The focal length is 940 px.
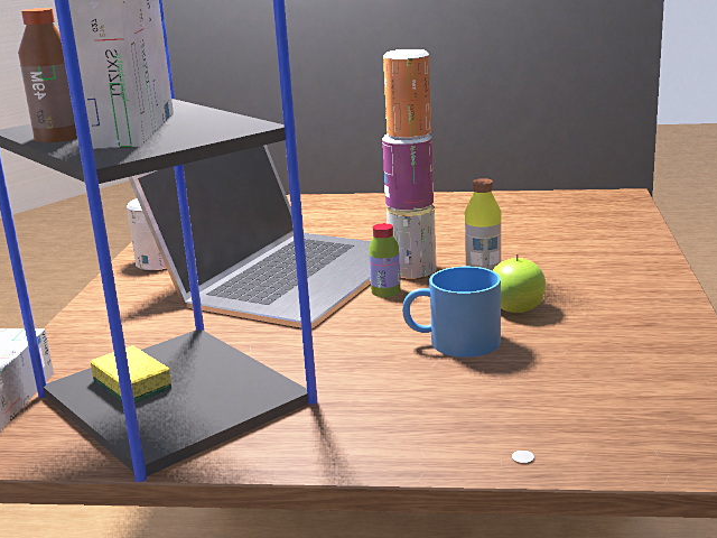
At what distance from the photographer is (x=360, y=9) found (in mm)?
1762

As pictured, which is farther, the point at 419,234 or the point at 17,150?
the point at 419,234

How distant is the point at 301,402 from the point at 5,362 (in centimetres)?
35.2

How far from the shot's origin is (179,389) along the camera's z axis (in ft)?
3.711

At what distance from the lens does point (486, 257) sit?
1402mm

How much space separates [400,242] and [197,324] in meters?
0.338

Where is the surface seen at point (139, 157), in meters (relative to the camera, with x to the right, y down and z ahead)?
(-0.208, -0.106, 0.899)

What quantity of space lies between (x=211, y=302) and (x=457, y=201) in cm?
61.9

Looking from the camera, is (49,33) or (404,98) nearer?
(49,33)

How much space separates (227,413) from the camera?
1.071 metres

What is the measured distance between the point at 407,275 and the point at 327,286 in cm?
12.6

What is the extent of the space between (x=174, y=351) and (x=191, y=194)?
1.017 ft

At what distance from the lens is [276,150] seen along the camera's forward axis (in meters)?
1.884

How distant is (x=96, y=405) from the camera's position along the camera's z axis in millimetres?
1107

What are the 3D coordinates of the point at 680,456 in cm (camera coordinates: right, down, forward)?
(33.2, 19.3, 95.8)

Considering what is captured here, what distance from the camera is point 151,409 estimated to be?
108.9 centimetres

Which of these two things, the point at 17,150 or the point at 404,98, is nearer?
the point at 17,150

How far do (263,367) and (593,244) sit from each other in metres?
0.651

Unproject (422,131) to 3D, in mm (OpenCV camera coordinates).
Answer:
(94, -201, 1370)

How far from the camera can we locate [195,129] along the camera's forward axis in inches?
39.40

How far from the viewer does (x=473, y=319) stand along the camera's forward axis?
3.859 feet
